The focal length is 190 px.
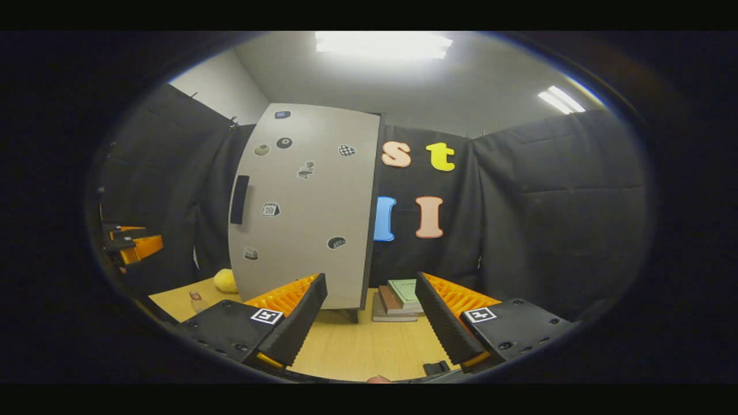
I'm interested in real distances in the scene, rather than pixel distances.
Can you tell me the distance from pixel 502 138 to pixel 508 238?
0.69 m

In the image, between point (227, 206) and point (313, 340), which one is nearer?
point (313, 340)

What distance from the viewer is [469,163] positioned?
1.06m

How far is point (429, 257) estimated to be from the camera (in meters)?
1.01

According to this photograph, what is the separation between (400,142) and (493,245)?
35.15 inches

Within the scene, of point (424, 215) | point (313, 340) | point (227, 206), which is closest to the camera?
point (313, 340)

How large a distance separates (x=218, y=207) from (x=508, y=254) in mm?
1526

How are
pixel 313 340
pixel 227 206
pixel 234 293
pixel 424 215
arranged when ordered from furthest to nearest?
pixel 424 215 > pixel 227 206 > pixel 234 293 > pixel 313 340

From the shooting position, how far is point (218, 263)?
0.63 m

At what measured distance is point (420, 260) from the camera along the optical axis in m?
1.01

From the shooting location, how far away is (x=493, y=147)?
913 mm

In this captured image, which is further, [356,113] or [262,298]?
[356,113]

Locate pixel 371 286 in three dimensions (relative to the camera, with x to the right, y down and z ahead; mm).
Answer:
(9, 488, 986)

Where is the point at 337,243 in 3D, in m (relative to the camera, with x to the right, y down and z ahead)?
(-0.078, 0.086, 0.434)

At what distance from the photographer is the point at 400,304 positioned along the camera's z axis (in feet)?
2.01

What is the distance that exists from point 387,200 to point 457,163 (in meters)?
0.57

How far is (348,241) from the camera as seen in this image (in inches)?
17.48

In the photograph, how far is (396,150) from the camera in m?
1.05

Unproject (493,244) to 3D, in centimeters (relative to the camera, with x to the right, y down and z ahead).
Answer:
(68.9, 20.1, 84.6)

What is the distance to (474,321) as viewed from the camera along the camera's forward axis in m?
0.07

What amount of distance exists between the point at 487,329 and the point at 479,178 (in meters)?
1.18

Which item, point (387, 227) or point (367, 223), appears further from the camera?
point (387, 227)

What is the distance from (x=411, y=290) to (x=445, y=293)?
708 mm
